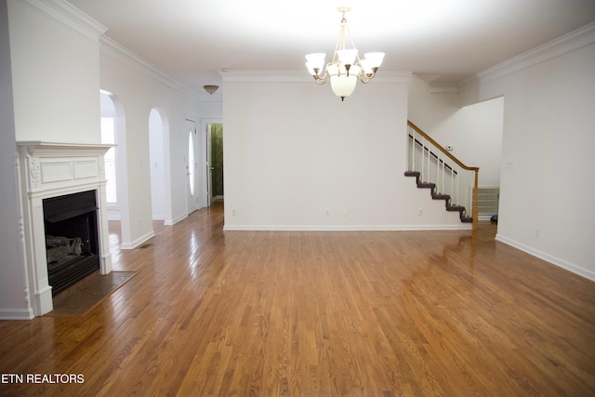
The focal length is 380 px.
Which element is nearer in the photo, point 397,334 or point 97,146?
point 397,334

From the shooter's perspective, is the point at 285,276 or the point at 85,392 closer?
the point at 85,392

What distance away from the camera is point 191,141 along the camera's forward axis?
28.5 ft

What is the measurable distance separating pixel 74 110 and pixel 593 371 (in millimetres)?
4794

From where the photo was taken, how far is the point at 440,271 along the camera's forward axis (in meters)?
4.42

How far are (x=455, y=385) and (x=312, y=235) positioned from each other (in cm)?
421

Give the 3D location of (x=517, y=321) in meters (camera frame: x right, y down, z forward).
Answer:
(1.83, 1.02, 3.12)

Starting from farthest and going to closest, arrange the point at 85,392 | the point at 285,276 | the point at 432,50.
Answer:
the point at 432,50 > the point at 285,276 > the point at 85,392

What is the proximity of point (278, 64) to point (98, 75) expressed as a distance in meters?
2.64

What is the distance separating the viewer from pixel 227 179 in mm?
6633

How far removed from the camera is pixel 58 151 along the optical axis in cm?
337

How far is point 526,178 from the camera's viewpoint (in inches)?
210

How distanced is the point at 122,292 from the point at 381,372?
8.76 feet

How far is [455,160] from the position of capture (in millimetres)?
6734

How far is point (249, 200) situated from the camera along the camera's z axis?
22.0 ft

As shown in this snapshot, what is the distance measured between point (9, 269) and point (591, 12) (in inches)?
228

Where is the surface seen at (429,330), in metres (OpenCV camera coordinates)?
(1.04, 1.04, 2.96)

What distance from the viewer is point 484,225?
7219mm

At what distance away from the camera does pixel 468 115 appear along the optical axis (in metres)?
7.83

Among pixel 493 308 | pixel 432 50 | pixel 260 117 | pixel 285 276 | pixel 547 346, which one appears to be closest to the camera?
pixel 547 346

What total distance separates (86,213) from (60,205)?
1.84ft

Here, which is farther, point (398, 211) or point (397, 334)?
point (398, 211)

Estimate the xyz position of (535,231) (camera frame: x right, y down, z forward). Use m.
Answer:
(3.26, 0.45, 5.16)
